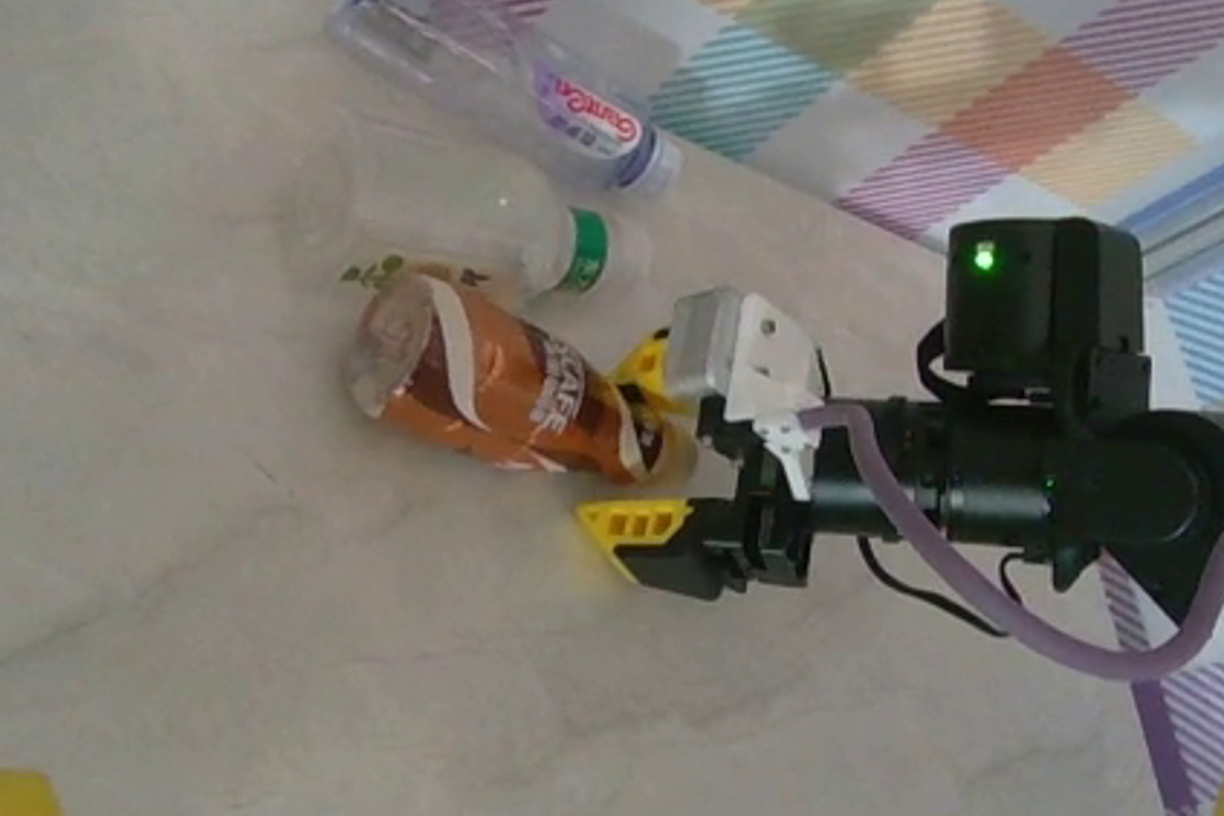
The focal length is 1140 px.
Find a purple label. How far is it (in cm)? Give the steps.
Position in the image: (588, 117)
Endpoints: (535, 92), (637, 146)
Span in the image = √((637 - 535)² + (146 - 92)²) = 115 px
Actual span ≈ 5.7 cm
Distance = focal length × actual span / span in the image = 1140 × 5.7 / 115 = 56.5 cm
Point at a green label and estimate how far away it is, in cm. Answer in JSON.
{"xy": [585, 250], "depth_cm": 50.4}
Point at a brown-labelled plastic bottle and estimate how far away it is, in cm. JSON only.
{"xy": [476, 374], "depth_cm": 42.1}
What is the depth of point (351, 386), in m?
0.45
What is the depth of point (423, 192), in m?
0.44
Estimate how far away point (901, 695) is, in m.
0.59
